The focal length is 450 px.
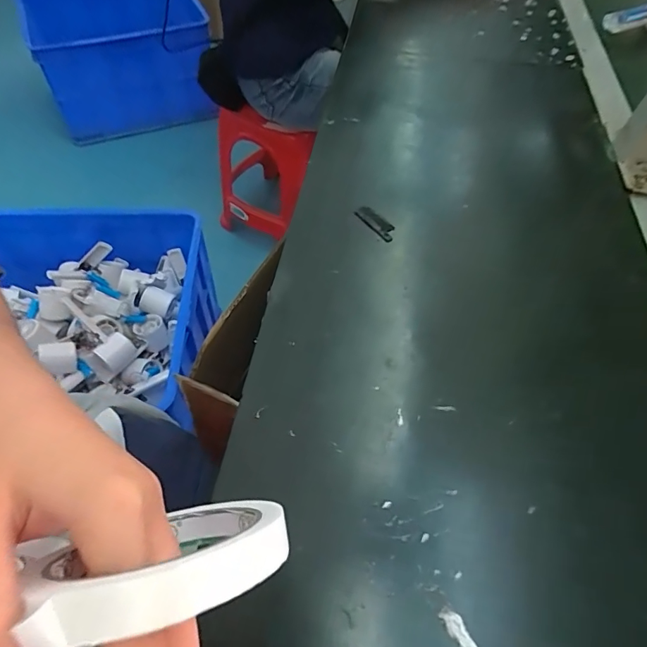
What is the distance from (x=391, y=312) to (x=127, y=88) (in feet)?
5.692

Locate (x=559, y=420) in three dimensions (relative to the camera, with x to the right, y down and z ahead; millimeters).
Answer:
(153, 63, 290)

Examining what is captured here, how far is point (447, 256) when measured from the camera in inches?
15.00

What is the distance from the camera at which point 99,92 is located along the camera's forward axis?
164.4 cm

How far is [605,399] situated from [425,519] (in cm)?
14.9

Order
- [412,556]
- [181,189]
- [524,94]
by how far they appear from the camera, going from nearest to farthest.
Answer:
1. [412,556]
2. [524,94]
3. [181,189]

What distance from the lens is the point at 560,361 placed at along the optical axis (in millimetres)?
323

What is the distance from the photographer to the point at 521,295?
1.168 ft

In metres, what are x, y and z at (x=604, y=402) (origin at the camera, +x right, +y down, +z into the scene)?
(0.186, 0.052, 0.296)

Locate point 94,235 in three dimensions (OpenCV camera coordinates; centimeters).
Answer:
(-55.7, -21.5, 109.1)

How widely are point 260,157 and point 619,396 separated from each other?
141.2 cm

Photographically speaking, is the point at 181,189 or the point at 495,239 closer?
the point at 495,239

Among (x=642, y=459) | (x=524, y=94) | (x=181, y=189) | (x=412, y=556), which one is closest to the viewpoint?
(x=412, y=556)

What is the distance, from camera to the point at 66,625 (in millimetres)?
125

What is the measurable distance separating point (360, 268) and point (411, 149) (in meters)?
0.166

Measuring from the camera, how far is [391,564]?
0.243 m

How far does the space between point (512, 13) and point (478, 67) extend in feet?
0.559

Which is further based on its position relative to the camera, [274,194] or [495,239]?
[274,194]

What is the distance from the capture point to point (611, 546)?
9.83 inches

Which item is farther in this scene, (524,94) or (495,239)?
(524,94)

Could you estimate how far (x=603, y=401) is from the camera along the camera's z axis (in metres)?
0.298

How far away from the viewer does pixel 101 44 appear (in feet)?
5.025

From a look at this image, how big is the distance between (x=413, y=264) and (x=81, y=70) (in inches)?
69.03
